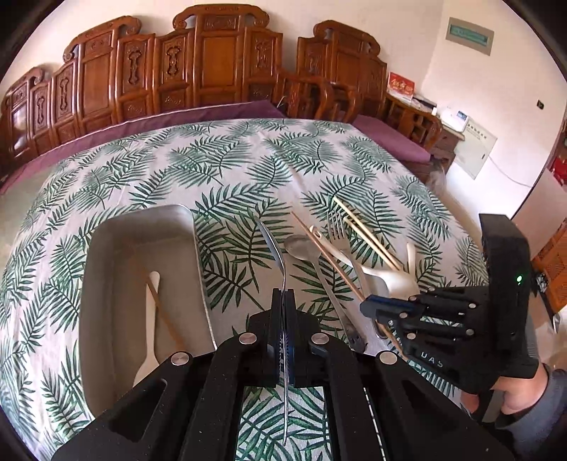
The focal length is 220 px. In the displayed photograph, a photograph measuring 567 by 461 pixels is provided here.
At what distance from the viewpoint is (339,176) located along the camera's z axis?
39.7 centimetres

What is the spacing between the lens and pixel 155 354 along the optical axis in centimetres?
15.8

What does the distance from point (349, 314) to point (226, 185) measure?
257mm

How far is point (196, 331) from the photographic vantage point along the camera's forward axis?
183mm

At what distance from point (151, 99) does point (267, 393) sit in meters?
1.281

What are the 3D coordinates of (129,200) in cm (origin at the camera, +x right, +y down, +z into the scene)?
(-24.5, -6.5, 28.0)

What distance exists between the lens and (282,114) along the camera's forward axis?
2.986 feet

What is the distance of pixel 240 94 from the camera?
3.213 feet

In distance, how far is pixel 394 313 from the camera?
168 mm

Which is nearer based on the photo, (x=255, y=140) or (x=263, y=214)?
(x=263, y=214)

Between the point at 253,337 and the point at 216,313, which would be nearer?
the point at 253,337

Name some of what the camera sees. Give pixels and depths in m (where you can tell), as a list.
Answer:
- metal spoon (275,245)
- brown chopstick (161,311): 0.186 m
- grey tray (106,255): 0.186 m

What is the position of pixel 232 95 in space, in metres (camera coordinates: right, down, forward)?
(-0.274, -0.787, 0.968)

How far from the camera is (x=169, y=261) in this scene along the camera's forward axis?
224 millimetres

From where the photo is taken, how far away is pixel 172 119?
78.6 centimetres

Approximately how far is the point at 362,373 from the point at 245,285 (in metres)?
0.175

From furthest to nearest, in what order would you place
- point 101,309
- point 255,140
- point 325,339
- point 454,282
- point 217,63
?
point 217,63
point 255,140
point 454,282
point 101,309
point 325,339

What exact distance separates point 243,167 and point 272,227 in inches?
5.98
